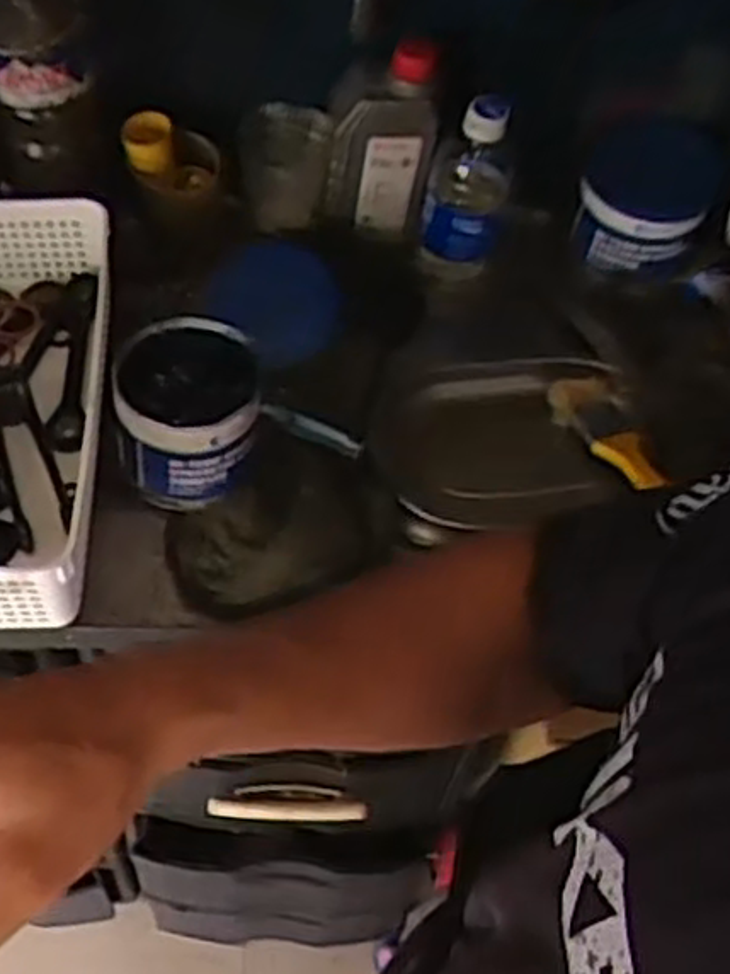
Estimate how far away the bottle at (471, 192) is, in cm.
88.1
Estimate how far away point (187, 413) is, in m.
0.76
